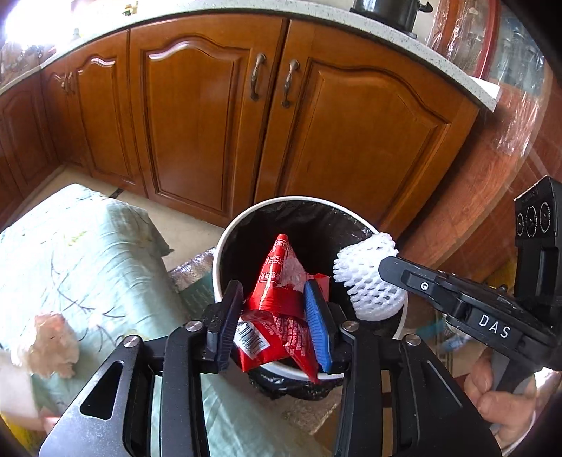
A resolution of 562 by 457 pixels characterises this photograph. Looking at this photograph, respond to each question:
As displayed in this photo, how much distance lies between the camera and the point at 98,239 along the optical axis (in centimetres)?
19.1

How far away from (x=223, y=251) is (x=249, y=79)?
0.395 m

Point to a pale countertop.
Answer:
(368, 28)

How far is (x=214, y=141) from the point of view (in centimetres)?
53.1

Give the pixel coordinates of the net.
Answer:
(365, 278)

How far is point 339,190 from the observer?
534 millimetres

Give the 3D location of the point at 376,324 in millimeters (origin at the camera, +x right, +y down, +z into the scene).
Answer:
(115, 102, 200)

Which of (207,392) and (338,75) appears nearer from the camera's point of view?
(207,392)

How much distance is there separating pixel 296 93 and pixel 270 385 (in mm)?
490

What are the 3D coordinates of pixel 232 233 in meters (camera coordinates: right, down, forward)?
(-0.037, 0.003, 0.211)

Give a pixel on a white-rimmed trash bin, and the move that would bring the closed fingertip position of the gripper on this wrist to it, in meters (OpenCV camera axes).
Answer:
(225, 242), offset (-0.042, -0.024, 0.069)

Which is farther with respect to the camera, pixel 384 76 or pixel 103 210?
pixel 384 76

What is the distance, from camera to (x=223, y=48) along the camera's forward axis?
1.121ft

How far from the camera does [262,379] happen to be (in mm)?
162

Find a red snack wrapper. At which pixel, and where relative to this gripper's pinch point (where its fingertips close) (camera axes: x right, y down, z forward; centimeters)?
[278,309], offset (0.4, 0.2, -3.2)

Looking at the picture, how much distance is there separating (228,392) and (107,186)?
1140 mm

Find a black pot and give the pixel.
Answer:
(386, 10)

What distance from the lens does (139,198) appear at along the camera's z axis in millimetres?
865

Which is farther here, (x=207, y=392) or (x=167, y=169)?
(x=167, y=169)

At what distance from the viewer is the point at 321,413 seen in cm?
31.4

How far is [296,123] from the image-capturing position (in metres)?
0.445

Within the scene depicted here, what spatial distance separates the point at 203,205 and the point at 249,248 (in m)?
0.533
